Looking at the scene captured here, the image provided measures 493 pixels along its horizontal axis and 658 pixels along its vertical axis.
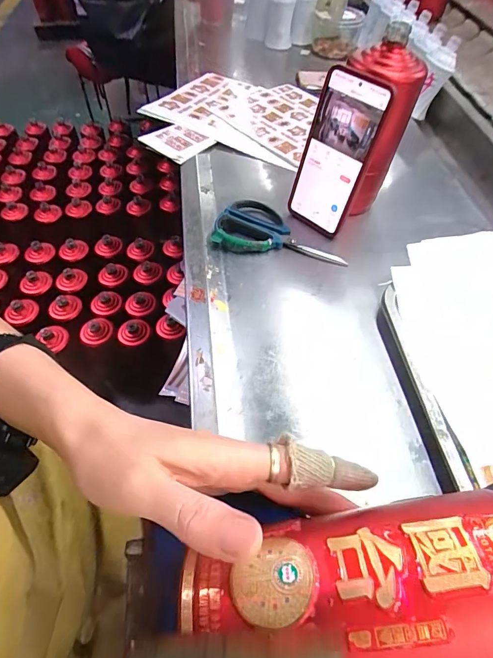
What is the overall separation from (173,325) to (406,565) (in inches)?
31.08

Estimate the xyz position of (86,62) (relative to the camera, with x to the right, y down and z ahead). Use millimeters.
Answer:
(-556, -920, 1382)

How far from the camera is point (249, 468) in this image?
204mm

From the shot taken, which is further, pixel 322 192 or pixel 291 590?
pixel 322 192

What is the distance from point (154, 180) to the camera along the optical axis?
131.5cm

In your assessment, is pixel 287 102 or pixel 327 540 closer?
pixel 327 540

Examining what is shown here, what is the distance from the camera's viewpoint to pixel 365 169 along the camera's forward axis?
450 millimetres

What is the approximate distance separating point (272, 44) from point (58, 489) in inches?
37.98

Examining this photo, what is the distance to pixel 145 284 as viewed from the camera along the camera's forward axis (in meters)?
1.051

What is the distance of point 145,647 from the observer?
16.2 cm

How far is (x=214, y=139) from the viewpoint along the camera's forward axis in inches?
24.13

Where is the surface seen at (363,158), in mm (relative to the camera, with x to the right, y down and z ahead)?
(128, -188, 441)

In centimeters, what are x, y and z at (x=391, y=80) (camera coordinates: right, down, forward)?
(14.4, -24.7, 40.2)

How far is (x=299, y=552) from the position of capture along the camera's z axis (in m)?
0.186

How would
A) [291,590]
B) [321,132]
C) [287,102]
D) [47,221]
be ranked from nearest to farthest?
1. [291,590]
2. [321,132]
3. [287,102]
4. [47,221]

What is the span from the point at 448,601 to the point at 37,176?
1.482m

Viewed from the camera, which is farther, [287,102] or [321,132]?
[287,102]

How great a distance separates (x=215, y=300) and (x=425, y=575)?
31.5 centimetres

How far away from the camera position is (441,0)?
42.21 inches

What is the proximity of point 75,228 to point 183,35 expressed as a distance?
0.576 metres

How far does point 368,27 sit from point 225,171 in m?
0.576

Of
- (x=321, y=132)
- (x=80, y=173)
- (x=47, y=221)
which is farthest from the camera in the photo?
(x=80, y=173)

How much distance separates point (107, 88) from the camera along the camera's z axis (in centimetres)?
164.0
